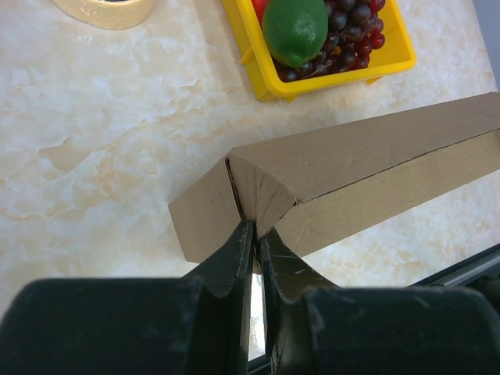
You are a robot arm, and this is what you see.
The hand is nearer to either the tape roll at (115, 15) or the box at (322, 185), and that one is the box.
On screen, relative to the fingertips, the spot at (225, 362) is lower.
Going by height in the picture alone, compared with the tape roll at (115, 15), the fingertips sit lower.
